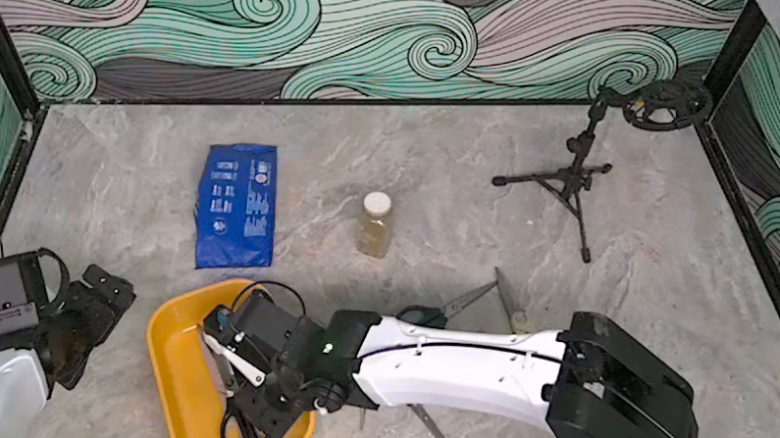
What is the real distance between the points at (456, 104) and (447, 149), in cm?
11.6
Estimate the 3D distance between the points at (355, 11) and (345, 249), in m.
0.382
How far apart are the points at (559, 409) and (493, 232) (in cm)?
59.7
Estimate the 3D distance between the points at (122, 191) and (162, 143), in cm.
11.0
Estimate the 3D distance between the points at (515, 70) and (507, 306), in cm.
44.2
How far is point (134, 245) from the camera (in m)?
1.053
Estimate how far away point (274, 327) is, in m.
0.673
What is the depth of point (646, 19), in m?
1.160
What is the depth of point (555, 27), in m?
1.173
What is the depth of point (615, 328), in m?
0.517
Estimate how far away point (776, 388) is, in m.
0.910
